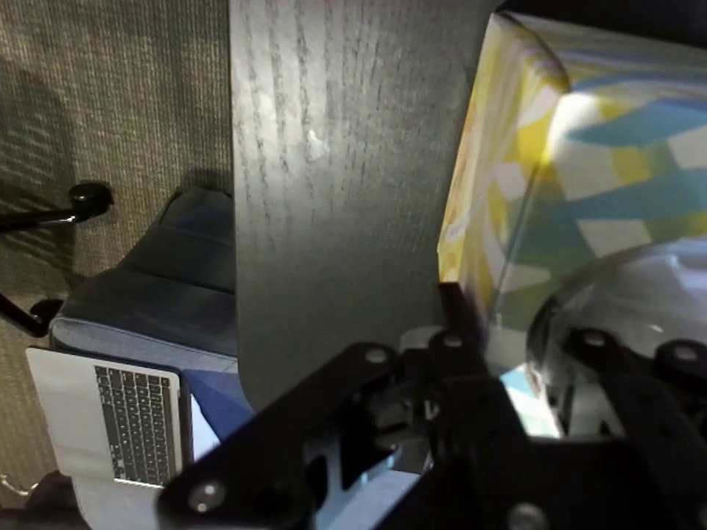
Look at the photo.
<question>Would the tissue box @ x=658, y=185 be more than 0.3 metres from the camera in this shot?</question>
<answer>No</answer>
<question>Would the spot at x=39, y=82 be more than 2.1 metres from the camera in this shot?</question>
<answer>No</answer>
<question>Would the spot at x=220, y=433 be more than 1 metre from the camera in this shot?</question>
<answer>No</answer>
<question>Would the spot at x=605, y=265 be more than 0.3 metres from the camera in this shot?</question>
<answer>No</answer>
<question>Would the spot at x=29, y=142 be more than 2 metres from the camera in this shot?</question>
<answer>No</answer>
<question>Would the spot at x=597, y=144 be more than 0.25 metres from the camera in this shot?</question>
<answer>No</answer>
